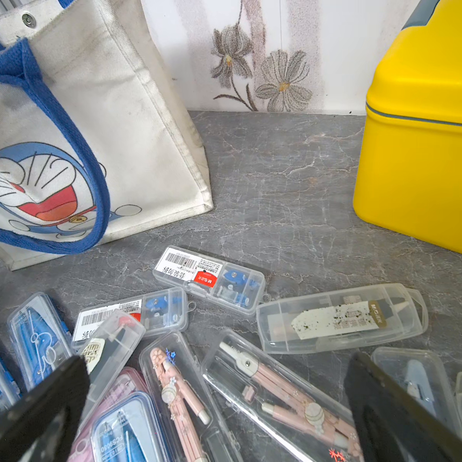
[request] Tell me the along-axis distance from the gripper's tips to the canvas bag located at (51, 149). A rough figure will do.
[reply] In the pointing direction, the distance still to close between the jaws and the canvas bag is 17 cm.
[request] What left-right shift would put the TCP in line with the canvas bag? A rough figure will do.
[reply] To line the gripper up with the canvas bag, it needs to move 14 cm left.
